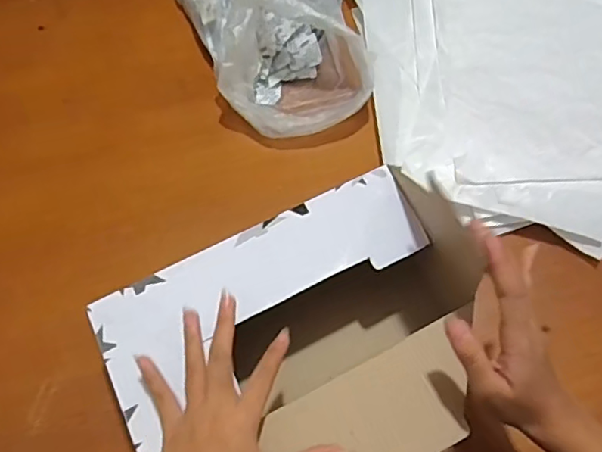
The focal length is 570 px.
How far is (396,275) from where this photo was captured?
1.721ft

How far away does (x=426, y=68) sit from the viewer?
2.118 ft

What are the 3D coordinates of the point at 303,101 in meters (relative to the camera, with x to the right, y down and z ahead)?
(0.006, -0.140, 0.655)

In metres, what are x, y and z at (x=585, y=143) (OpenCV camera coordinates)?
(0.296, -0.084, 0.573)

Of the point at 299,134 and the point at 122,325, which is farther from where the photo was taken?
the point at 299,134

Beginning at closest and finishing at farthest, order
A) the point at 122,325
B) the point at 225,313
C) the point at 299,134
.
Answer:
the point at 225,313
the point at 122,325
the point at 299,134

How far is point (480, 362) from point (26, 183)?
513 millimetres

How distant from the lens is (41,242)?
60.4 centimetres

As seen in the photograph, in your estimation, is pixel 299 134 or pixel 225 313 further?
pixel 299 134

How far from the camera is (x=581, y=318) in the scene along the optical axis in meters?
0.536

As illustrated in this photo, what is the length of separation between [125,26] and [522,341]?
0.597m

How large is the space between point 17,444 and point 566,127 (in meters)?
0.613

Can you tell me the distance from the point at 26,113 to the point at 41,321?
253 mm

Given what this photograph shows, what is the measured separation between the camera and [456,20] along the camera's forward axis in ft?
2.169

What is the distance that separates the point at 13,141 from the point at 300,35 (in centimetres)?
34.2

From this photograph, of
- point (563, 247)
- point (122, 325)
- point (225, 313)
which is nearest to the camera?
point (225, 313)

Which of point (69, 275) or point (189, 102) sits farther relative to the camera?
point (189, 102)

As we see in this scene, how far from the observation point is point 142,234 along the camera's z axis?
619 millimetres

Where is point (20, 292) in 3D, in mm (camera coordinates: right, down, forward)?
(-272, 67, 577)

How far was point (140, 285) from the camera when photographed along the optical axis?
46.6 centimetres

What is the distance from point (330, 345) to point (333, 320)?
0.079ft

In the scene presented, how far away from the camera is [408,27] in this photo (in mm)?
674

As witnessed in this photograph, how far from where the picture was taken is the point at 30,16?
73.1 cm
